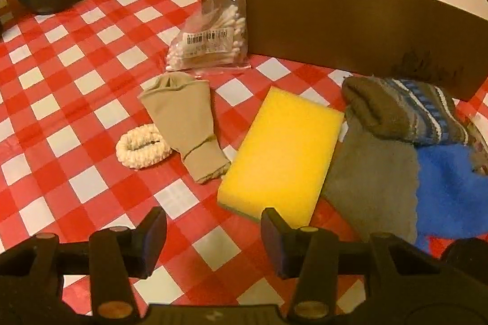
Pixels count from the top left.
Question: Which side edge of the image, left or right, would the blue cloth located at [461, 203] reach if pushed sideways along the longest route out?
Answer: left

Question: If the two objects switched spots, which would shift right in the camera's view, the yellow sponge or the cream fuzzy scrunchie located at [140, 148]?
Answer: the cream fuzzy scrunchie

Question: If a robot used the cream fuzzy scrunchie's position as its estimate of where the yellow sponge is, which way would that estimate be off in the image, right or left?
Answer: left

Question: Which side edge, right or left, would the box located at [424, 19] leave the frame through if it took the longest horizontal path out?
Answer: left

